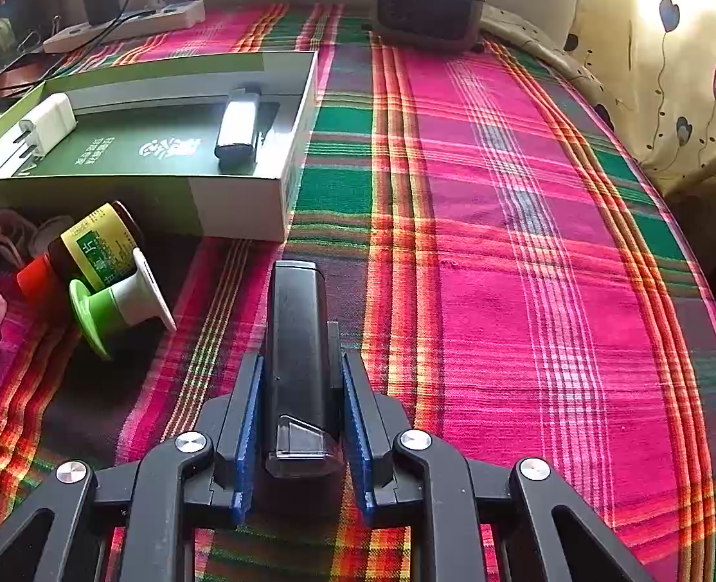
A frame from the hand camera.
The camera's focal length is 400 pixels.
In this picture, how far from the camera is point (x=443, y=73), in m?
0.309 meters or so.
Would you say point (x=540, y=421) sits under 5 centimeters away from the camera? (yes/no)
No.
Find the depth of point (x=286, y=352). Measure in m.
It's about 0.109 meters away.
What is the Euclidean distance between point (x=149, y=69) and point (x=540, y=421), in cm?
About 32.1 centimeters.
